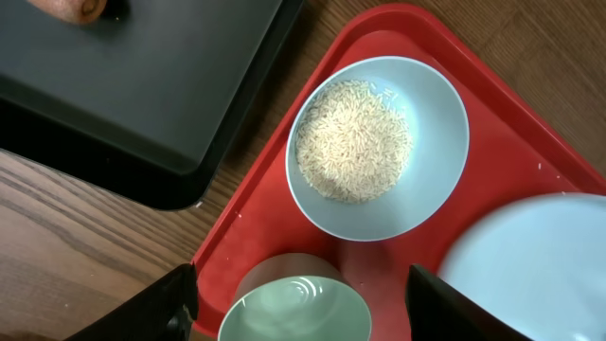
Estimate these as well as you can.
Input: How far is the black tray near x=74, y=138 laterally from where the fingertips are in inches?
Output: left by 5.9 in
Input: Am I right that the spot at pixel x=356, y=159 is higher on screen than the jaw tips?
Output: yes
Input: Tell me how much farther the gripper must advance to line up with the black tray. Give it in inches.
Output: 4.6 in
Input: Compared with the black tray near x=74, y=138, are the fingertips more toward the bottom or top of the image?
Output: bottom
